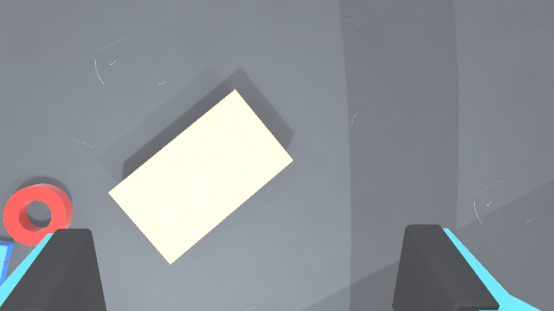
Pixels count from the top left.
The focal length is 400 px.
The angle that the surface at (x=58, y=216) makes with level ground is 0°.
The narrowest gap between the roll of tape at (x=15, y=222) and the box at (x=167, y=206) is 5.5 centimetres.
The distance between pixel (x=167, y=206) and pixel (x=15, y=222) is 16.0 centimetres.
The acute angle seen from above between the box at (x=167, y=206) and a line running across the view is 39°.
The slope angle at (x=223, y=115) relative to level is 0°.
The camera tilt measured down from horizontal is 80°.
